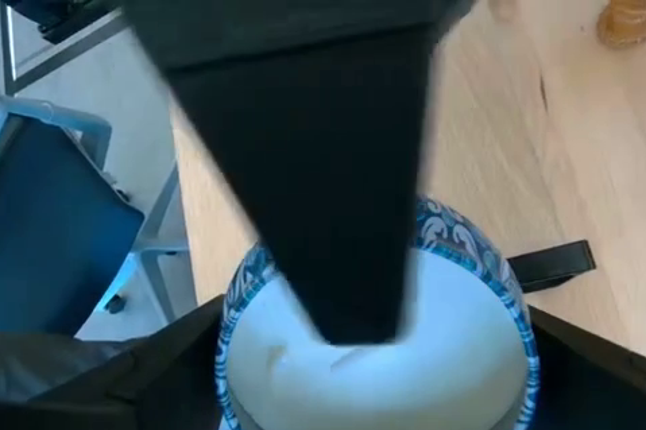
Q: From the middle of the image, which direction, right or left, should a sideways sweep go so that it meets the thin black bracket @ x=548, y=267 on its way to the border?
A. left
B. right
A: B
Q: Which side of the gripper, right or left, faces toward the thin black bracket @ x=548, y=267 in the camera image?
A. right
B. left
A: A
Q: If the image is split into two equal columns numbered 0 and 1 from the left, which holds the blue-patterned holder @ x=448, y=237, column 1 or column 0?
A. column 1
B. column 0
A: A
